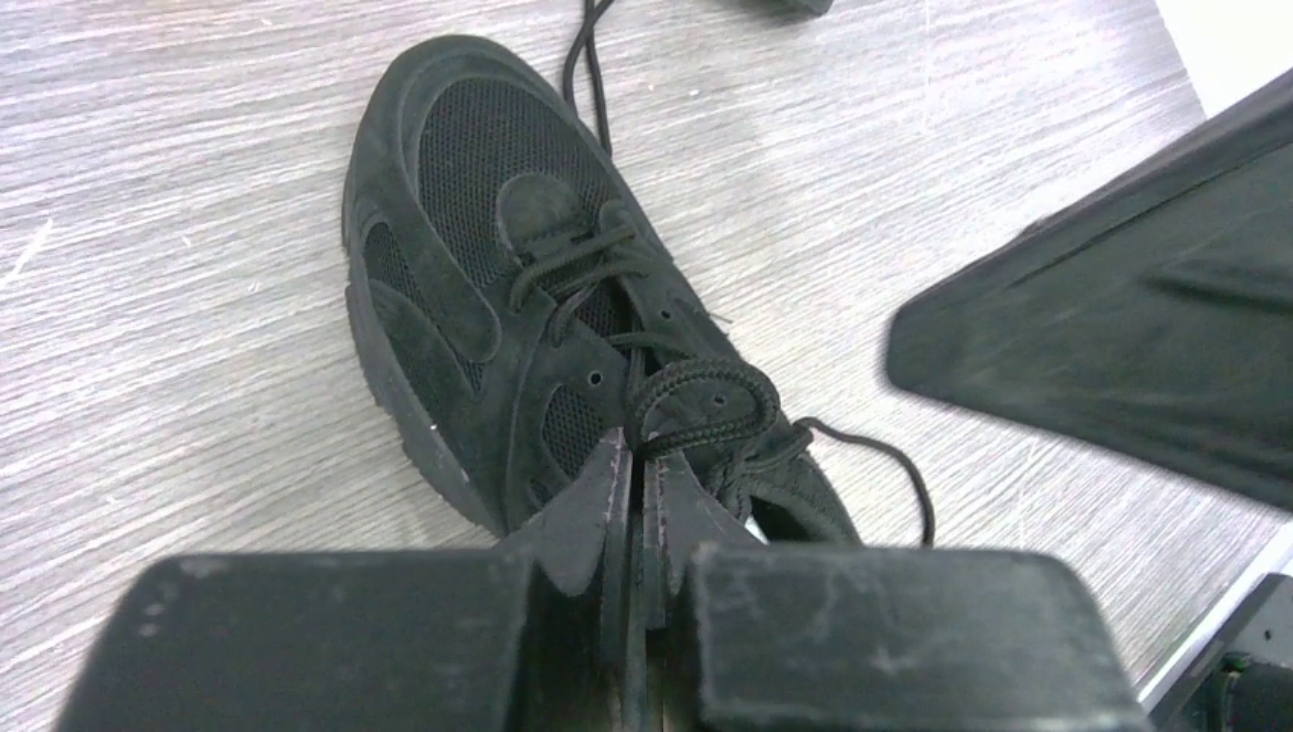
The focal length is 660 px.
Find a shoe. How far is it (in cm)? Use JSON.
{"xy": [540, 342], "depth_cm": 18.5}
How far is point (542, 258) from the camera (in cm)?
18.6
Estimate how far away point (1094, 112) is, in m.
0.429
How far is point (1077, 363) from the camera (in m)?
0.088
